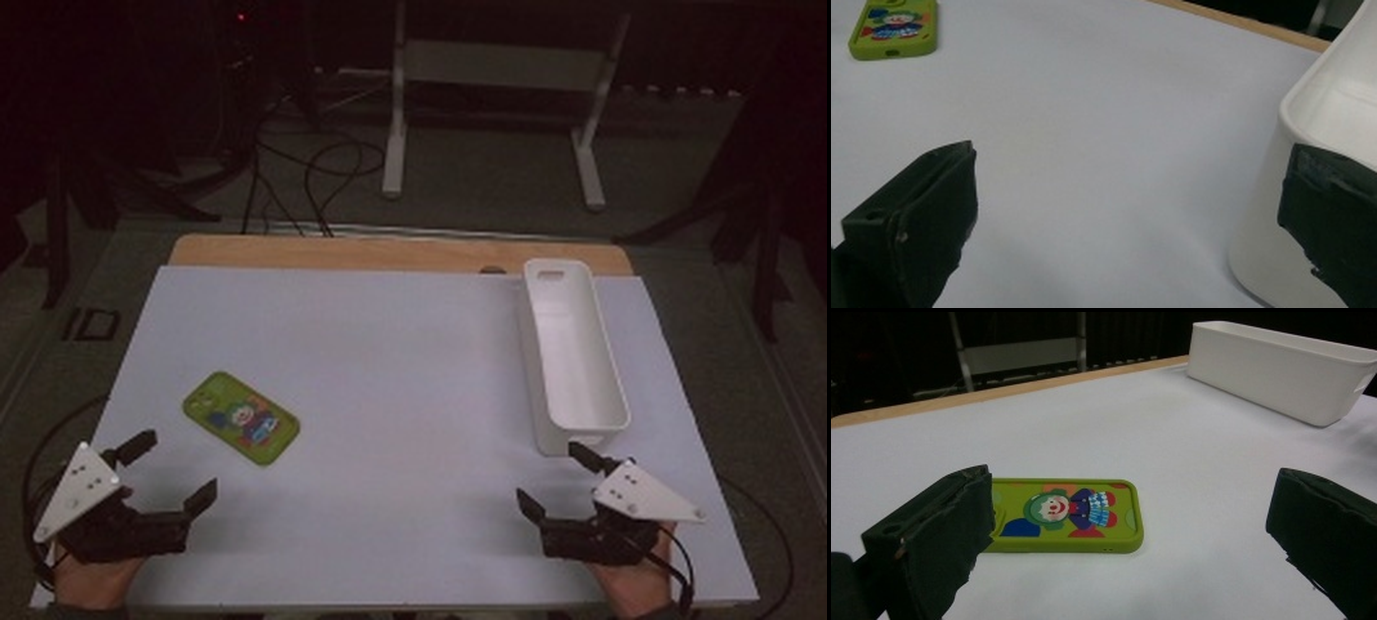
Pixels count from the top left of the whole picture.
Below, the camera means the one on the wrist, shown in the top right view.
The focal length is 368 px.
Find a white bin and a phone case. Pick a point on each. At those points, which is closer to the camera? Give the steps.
White bin: pixel (1376, 134), depth ≈ 27.8 cm
Phone case: pixel (892, 23), depth ≈ 37.5 cm
Comparison: 27.8 < 37.5
Answer: white bin
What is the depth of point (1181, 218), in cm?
21.4
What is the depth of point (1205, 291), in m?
0.180
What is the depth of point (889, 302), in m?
0.062
